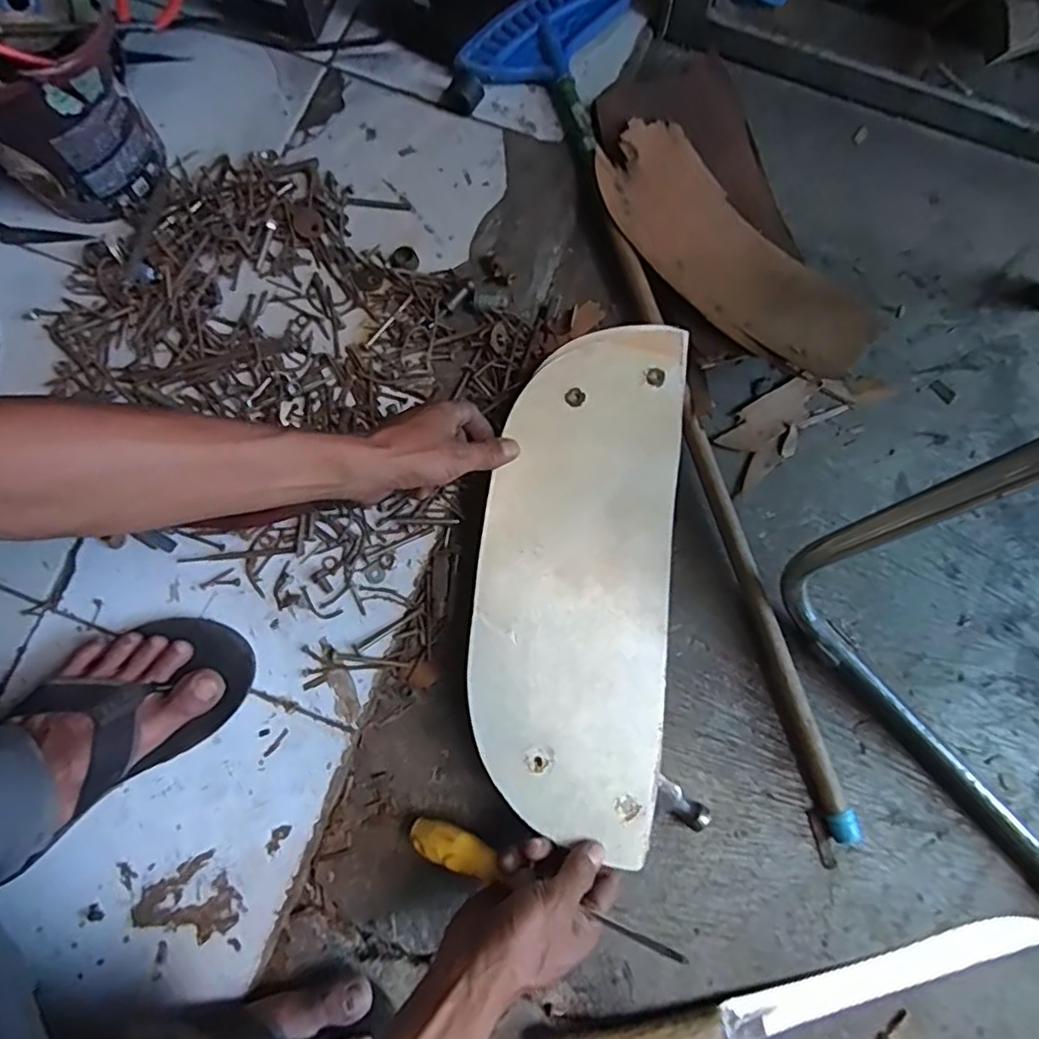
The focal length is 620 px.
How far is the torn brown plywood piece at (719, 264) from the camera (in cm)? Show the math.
Edges: (596, 147), (838, 380)
Physical size ≈ 32.2 cm
Size in the image = √((838 − 596)² + (380 − 147)²) = 336 px
Distance from the camera = focal length × physical size / size in the image = 620 × 32.2 / 336 = 59.4 cm
